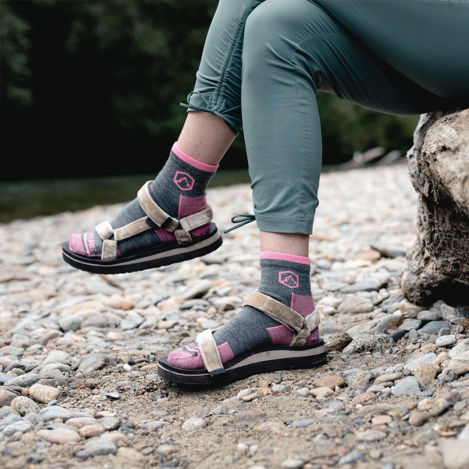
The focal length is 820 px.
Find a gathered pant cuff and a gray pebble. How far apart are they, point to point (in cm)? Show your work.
Gathered pant cuff: pixel (207, 107), depth ~ 128.6 cm
Gray pebble: pixel (57, 414), depth ~ 117.0 cm
Gap in the image plane ~ 50.0 cm
Depth gap = 128.6 - 117.0 = 11.6 cm
Straight-line distance = sqrt(gap in the image plane**2 + depth gap**2) = sqrt(50.0**2 + 11.6**2) = 51.3 cm
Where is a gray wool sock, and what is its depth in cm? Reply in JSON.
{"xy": [255, 321], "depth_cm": 125.4}
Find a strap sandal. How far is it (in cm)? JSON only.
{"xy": [253, 356], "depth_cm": 126.3}
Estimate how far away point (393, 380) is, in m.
1.177
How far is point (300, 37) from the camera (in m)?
1.199
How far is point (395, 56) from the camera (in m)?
1.205
